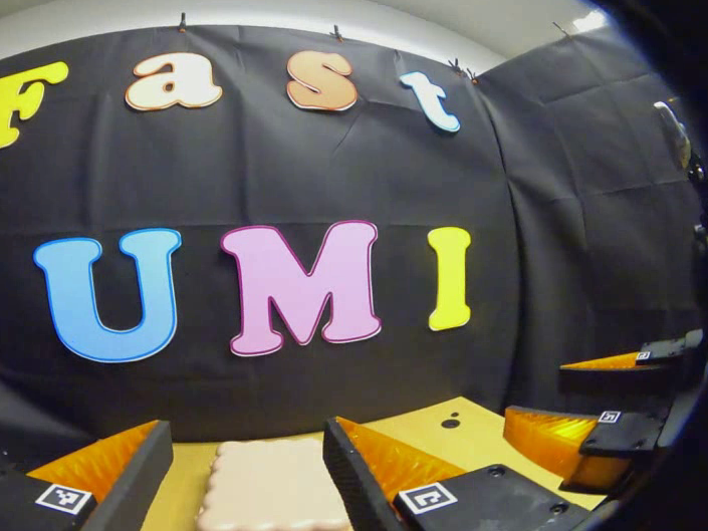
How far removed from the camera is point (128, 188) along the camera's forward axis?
53.1 centimetres

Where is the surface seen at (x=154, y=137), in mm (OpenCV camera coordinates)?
(-413, -338, 556)

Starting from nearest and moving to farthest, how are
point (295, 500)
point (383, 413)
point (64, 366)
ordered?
point (295, 500), point (64, 366), point (383, 413)

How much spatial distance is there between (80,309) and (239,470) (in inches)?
19.17

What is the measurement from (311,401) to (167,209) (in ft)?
1.983

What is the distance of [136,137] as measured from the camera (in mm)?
538

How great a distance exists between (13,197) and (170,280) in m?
0.465

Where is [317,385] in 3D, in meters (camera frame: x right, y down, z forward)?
(-0.071, 0.324, 0.716)

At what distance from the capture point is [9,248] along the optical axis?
0.391 meters

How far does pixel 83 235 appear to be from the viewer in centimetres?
48.1

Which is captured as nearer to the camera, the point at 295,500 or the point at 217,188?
the point at 295,500

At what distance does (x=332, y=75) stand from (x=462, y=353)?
0.956m

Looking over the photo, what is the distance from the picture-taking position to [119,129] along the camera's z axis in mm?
519

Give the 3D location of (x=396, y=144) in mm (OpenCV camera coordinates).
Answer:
(136, -368, 822)

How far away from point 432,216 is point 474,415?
2.084 ft

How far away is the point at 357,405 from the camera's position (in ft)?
2.508

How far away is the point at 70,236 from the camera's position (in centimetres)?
46.8

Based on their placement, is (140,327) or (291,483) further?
(140,327)

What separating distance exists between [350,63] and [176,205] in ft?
2.324

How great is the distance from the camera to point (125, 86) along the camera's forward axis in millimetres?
520

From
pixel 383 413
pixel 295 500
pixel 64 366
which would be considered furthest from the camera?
pixel 383 413

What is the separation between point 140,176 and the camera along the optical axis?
1.781ft

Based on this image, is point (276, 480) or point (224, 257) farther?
point (224, 257)
